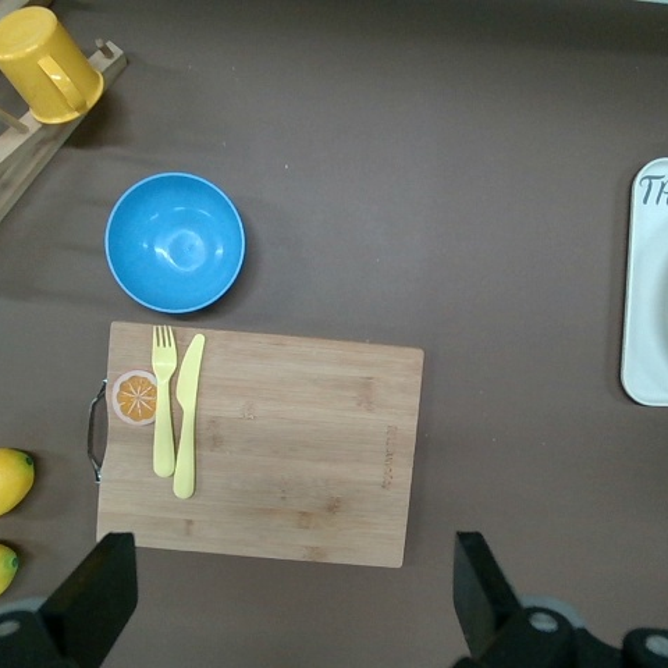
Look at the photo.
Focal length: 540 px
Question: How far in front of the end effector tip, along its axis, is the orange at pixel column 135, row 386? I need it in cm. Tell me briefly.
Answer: Roughly 39.7 centimeters ahead of the tips.

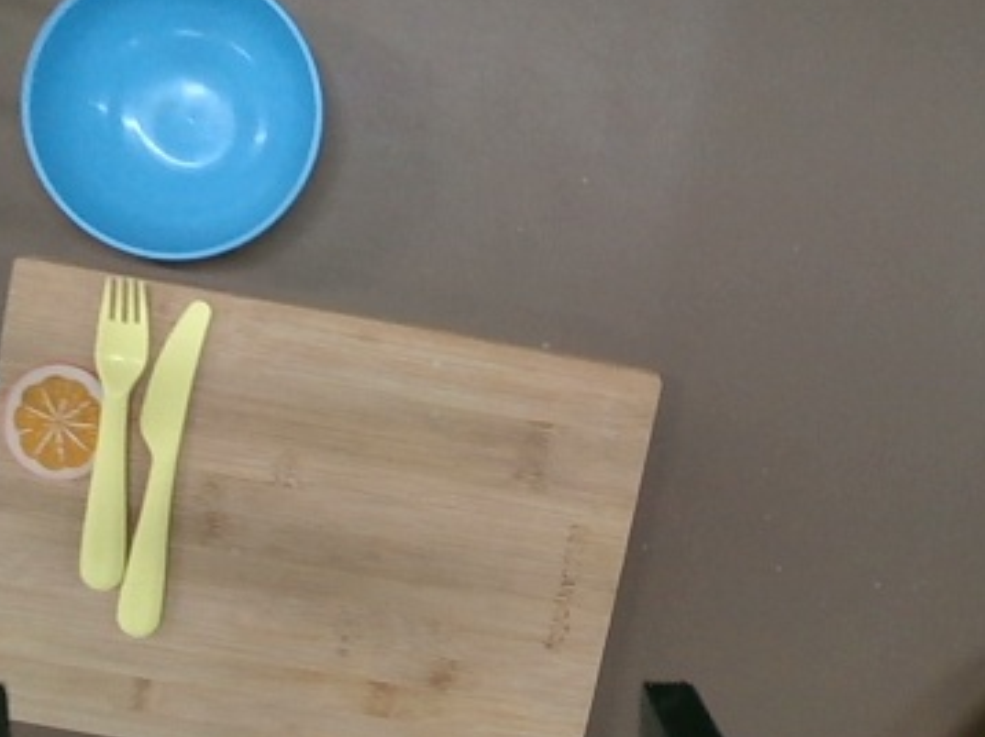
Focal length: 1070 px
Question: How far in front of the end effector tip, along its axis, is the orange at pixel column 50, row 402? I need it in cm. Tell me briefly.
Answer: Roughly 36.4 centimeters ahead of the tips.

